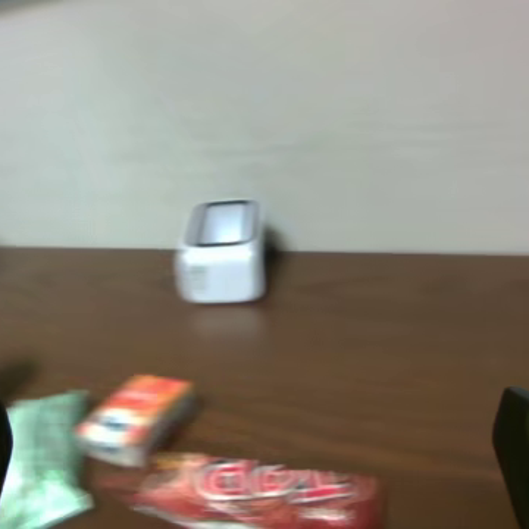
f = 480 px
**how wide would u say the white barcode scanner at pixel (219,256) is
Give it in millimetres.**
Something like 95 millimetres.

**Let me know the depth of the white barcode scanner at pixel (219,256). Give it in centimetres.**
51 centimetres.

